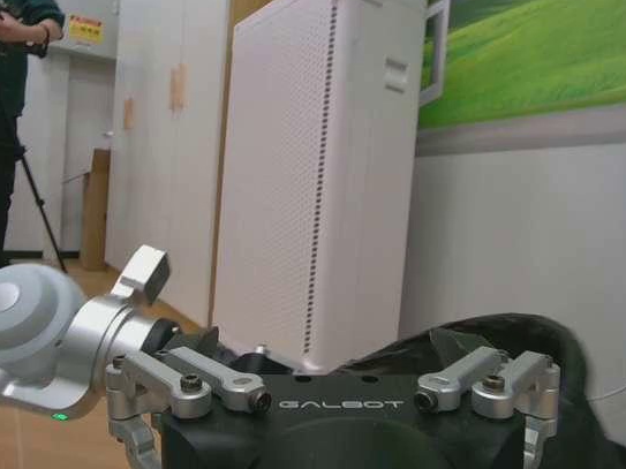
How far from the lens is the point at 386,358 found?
0.354 m

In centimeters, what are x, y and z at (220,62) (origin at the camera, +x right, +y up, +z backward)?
(-29.9, 55.8, -145.2)

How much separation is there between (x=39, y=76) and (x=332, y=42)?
278.6cm

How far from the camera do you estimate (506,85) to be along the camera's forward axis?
1176mm

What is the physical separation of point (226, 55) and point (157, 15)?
0.817 m

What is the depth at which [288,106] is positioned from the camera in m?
1.132

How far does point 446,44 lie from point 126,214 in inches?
69.74

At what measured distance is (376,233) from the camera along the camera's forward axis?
3.643ft

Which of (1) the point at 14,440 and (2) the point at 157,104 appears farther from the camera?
(2) the point at 157,104

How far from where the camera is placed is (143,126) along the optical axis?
212.8 centimetres

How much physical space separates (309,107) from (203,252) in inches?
27.03

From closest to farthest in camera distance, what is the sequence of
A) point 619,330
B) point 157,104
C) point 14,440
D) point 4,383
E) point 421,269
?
point 4,383 < point 14,440 < point 619,330 < point 421,269 < point 157,104

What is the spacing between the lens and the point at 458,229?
50.72 inches

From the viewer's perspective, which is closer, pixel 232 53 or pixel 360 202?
pixel 360 202

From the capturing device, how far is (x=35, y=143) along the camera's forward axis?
9.771ft

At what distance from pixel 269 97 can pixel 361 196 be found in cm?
39.5

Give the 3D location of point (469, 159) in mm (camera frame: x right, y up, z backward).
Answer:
(435, 209, -1261)

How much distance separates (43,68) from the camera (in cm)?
296.9

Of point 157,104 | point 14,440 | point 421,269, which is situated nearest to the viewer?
point 14,440

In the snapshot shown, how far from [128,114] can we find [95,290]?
36.76 inches

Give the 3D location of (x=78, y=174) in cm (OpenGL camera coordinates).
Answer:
(-164.8, 42.3, -312.9)

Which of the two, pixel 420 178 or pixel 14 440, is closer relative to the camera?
pixel 14 440

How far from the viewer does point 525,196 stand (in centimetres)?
113.1
